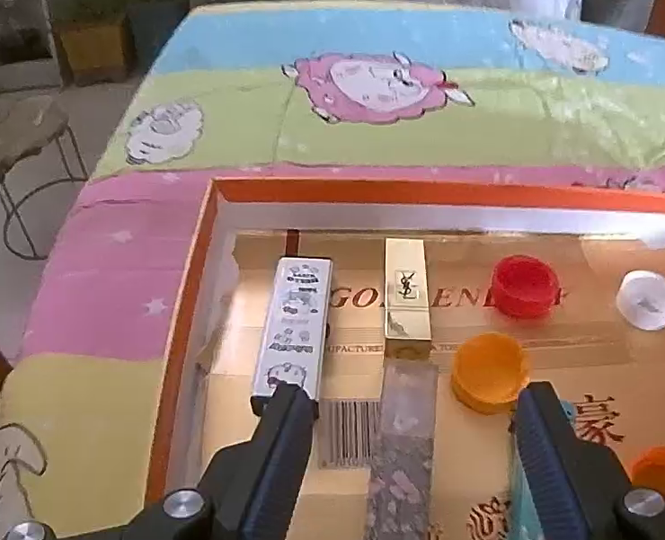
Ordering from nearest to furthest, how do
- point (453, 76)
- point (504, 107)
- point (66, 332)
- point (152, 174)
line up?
point (66, 332), point (152, 174), point (504, 107), point (453, 76)

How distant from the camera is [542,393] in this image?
4.25 inches

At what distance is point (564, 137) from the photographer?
13.44 inches

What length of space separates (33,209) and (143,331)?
124.2 cm

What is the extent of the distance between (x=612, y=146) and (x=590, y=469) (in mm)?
319

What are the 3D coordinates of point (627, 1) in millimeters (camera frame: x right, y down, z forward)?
(785, -743, 1223)

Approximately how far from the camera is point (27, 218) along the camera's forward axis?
4.049 ft

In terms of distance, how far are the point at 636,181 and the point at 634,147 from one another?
0.043m

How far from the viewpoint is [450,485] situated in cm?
18.5

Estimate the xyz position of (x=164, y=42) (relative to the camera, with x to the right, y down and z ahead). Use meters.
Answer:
(-0.569, -0.728, 1.643)

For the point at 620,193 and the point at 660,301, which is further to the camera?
the point at 620,193

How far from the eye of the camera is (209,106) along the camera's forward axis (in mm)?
364

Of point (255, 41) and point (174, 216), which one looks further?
point (255, 41)

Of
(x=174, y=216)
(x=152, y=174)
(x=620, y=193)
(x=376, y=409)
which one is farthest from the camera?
(x=152, y=174)

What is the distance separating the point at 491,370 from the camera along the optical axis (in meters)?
0.204

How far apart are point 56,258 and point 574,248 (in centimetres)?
27.0

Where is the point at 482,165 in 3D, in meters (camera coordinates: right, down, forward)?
(0.089, -0.063, 0.318)

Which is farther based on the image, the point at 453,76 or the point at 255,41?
the point at 255,41

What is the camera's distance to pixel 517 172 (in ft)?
1.030

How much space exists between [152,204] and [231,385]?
12.6cm

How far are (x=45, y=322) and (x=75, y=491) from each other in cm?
8.7

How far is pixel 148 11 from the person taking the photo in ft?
5.131

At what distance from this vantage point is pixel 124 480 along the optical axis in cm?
18.7
